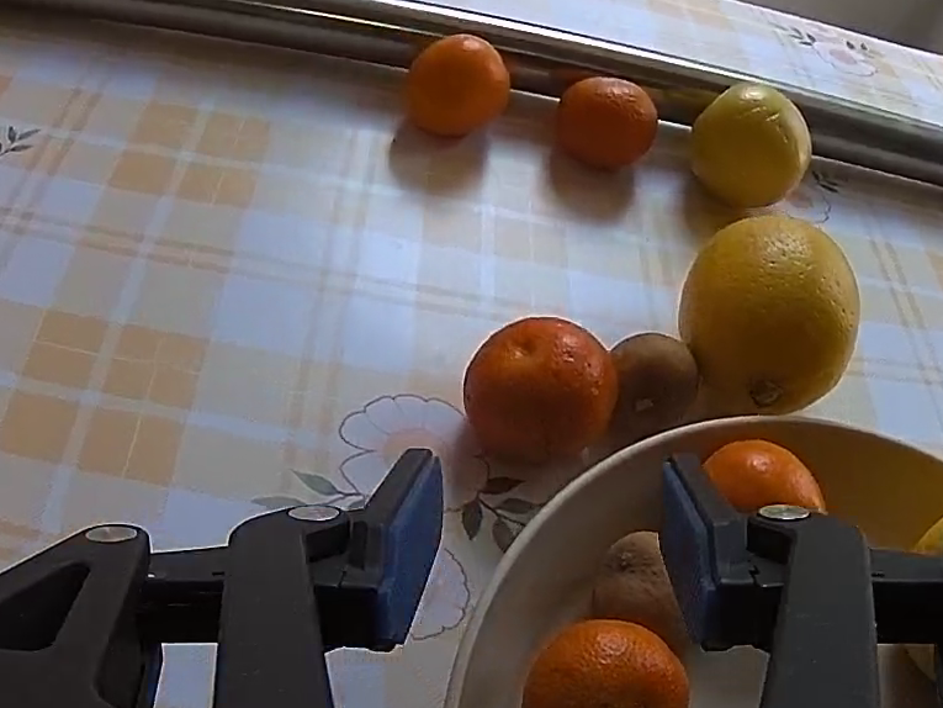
Someone directly behind the camera, looking where it looks, wants to face the kiwi near (655, 369). Should they turn left or right? right
If a horizontal line swept down the image from its top edge, which would it touch first, the large yellow citrus near (771, 291) or the tangerine near (599, 675)? the large yellow citrus
If the screen darkens row by row starting at the top, which of the kiwi near (655, 369) or the tangerine near (599, 675) goes dark first? the kiwi
If the arm is centered on the tangerine near (599, 675) and needs to be centered on the large yellow citrus near (771, 291), does it move left or right in the camera view? right
